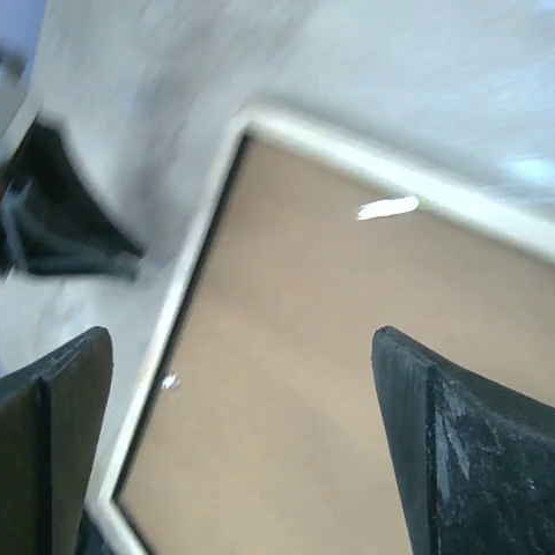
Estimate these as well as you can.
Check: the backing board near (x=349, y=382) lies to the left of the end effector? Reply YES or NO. NO.
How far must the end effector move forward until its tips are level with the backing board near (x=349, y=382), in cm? 4.3 centimeters.
